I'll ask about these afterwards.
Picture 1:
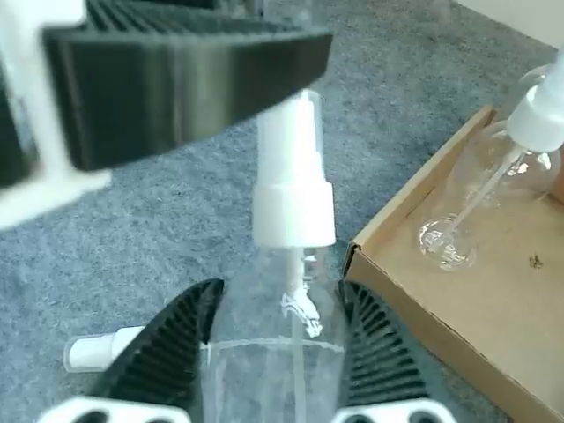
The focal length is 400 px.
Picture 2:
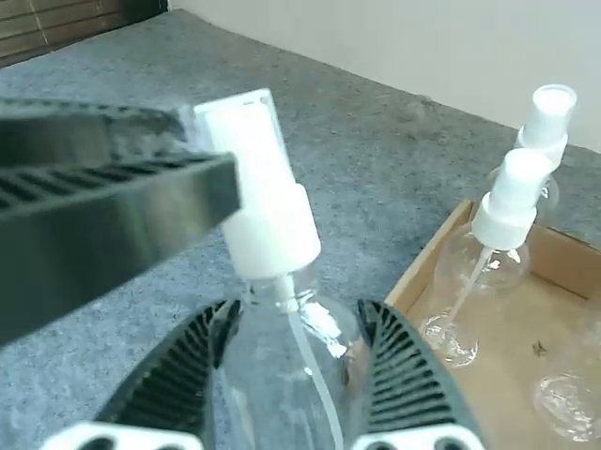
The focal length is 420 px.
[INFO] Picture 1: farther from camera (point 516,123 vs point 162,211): Point 162,211
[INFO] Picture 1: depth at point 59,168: 0.06 m
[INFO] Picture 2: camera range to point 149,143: 0.09 m
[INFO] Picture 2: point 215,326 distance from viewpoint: 0.11 m
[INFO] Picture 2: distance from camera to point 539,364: 0.25 m
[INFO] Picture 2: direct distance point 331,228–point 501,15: 0.25 m
